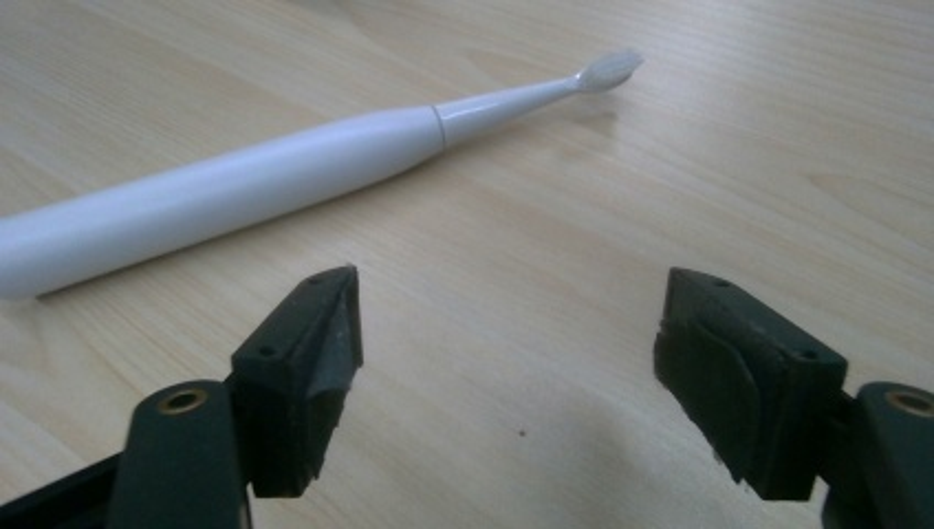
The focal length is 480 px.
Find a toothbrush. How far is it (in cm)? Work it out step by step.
Position in the image: (254, 184)
Endpoints: (307, 131), (327, 199)
Size in the image = sqrt((327 - 307)**2 + (199 - 131)**2) = 71 px
Actual size ~ 2.4 cm
Distance = focal length * actual size / size in the image = 480 * 2.4 / 71 = 16.2 cm
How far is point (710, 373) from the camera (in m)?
0.081
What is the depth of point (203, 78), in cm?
21.8
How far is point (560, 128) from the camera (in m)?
0.194
